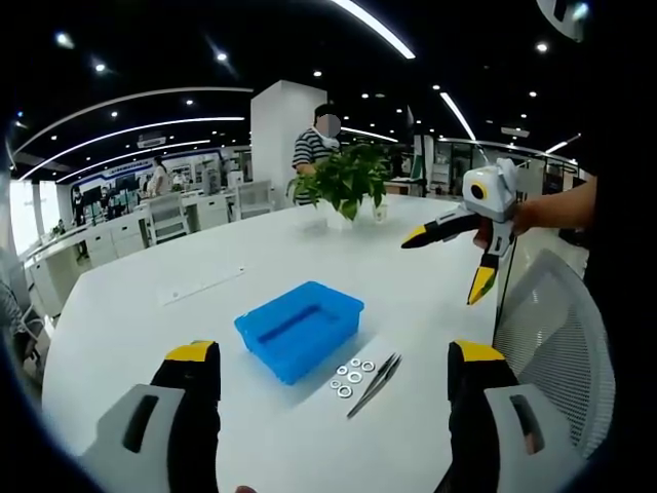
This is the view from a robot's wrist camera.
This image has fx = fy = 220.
Between point (x=374, y=237) and point (x=156, y=226), the one that lies farther from the camera is point (x=156, y=226).
In camera coordinates, point (x=368, y=402) has a depth of 211mm.
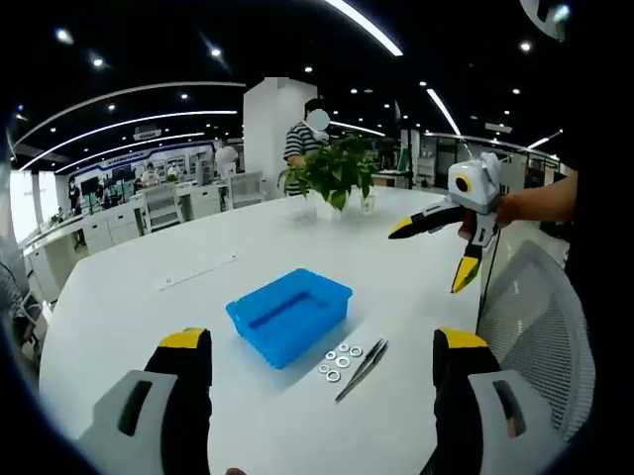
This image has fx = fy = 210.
Between point (x=298, y=88) and point (x=209, y=209), the one that lies farther from the camera is point (x=298, y=88).
In camera coordinates, point (x=154, y=141) has a depth of 4064mm.
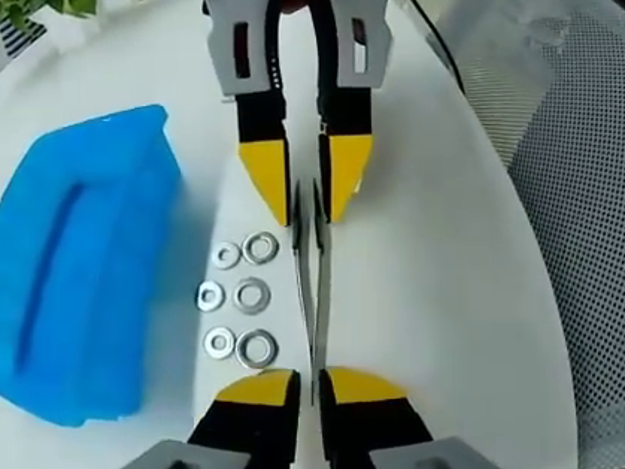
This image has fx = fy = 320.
Between point (x=49, y=286) and point (x=145, y=407), the one that lies farther from the camera is point (x=49, y=286).
In camera coordinates, point (x=318, y=266) has a depth of 157mm.
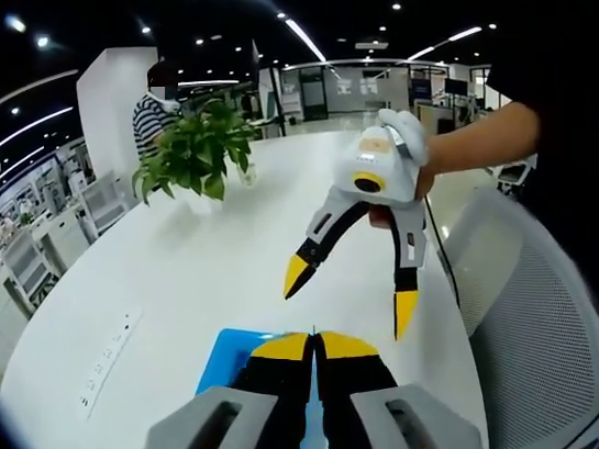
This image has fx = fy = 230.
Between point (x=450, y=112) and point (x=420, y=132), the one that lies farther from the camera is point (x=450, y=112).
In camera coordinates, point (x=472, y=389) has a depth of 170mm.
